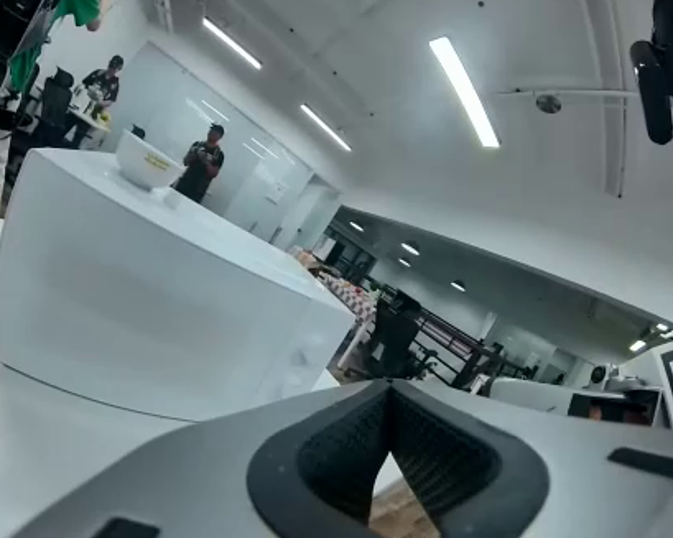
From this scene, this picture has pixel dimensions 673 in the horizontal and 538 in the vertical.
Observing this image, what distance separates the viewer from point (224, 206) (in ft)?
15.78

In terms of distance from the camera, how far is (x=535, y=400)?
0.432 feet

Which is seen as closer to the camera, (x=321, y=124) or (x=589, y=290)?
(x=589, y=290)

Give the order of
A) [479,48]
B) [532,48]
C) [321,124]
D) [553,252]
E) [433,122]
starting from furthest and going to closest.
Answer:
[321,124] → [433,122] → [553,252] → [479,48] → [532,48]

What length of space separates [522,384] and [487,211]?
3765mm

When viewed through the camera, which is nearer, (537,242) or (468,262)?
(537,242)

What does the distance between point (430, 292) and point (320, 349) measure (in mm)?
5229

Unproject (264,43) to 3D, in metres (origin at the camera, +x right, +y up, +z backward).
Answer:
(-1.570, 4.193, -3.729)

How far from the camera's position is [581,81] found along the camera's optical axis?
125.7cm

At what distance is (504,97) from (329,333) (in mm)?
3363

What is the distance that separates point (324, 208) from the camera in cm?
560.5

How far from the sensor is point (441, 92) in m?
2.79

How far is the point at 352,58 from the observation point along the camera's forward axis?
10.625ft

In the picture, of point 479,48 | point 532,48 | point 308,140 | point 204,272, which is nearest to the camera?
point 204,272

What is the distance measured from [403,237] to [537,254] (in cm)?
313.9

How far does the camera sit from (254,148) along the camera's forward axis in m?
4.73

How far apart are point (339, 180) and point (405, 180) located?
1702mm

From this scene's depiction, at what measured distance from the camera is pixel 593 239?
1983 mm

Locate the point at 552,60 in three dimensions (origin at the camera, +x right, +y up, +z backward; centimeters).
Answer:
(190.7, 199.3, -131.9)

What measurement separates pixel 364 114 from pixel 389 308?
4.33 metres

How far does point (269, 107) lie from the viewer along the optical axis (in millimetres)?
4528

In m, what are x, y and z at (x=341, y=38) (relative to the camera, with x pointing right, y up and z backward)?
(-0.087, 3.454, -2.937)

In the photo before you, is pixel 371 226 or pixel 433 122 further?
pixel 371 226
